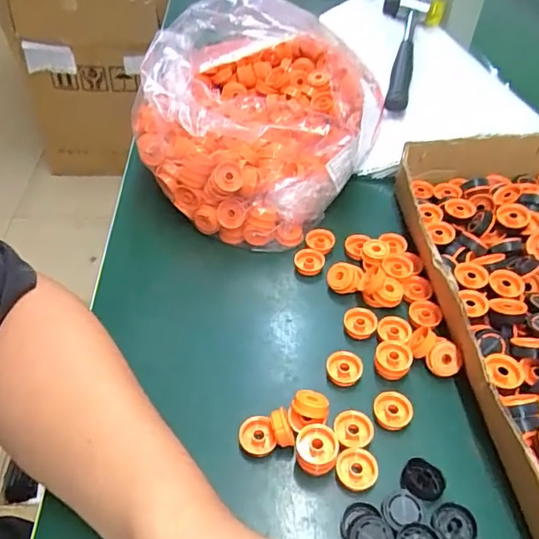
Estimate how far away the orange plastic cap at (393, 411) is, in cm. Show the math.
Endpoints: (372, 411), (413, 411)
Actual size ≈ 2.8 cm
Size in pixels = 413 - 372 = 41 px
Focal length ≈ 510 px
Distance from the camera = focal length * actual size / size in pixels = 510 * 2.8 / 41 = 34.8 cm
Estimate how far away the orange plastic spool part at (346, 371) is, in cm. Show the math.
Endpoints: (325, 369), (363, 369)
Actual size ≈ 2.8 cm
Size in pixels = 363 - 325 = 38 px
Distance from the camera = focal length * actual size / size in pixels = 510 * 2.8 / 38 = 37.6 cm
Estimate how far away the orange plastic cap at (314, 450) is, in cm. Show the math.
Endpoints: (316, 423), (316, 476)
Actual size ≈ 3.4 cm
Size in pixels = 476 - 423 = 53 px
Distance from the camera = focal length * actual size / size in pixels = 510 * 3.4 / 53 = 32.7 cm
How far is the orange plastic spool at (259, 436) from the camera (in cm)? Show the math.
Endpoints: (257, 415), (257, 457)
Actual size ≈ 2.8 cm
Size in pixels = 457 - 415 = 42 px
Distance from the camera = focal length * actual size / size in pixels = 510 * 2.8 / 42 = 34.0 cm
